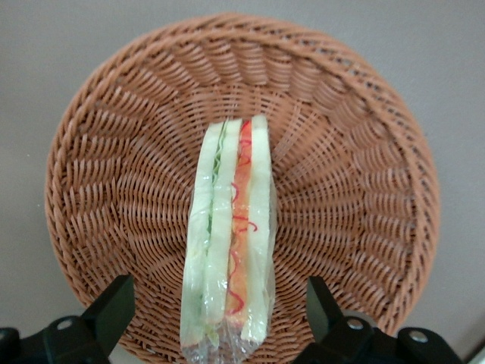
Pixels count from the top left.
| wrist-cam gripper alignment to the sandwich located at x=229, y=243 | right: 4 mm / up: 18 mm |
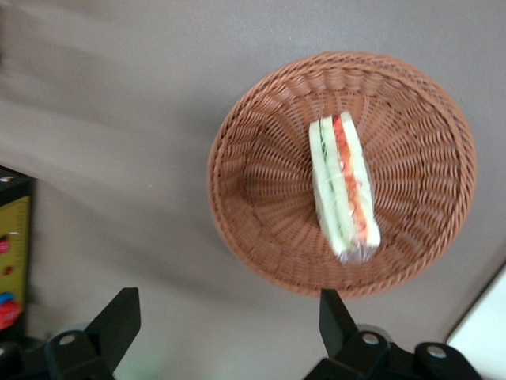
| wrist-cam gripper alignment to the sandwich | right: 101 mm / up: 36 mm |
